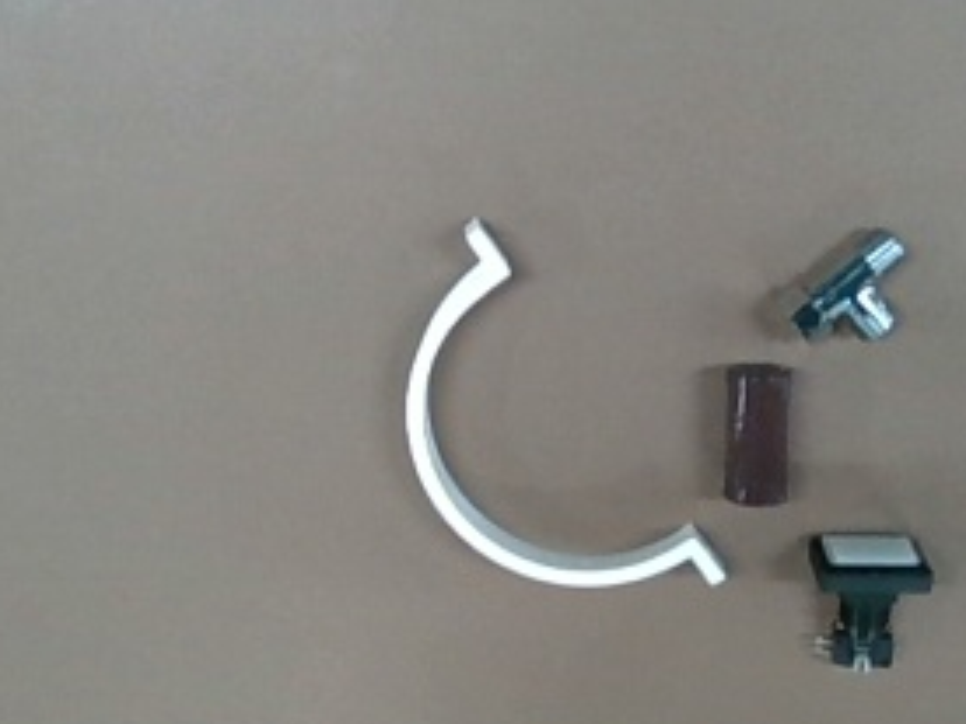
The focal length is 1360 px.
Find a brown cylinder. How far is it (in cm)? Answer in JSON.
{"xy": [754, 477], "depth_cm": 61.0}
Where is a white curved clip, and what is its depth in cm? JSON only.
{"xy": [684, 547], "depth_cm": 62.2}
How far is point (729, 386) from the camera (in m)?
0.613
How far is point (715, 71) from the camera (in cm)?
60.2
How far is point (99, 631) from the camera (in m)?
0.667
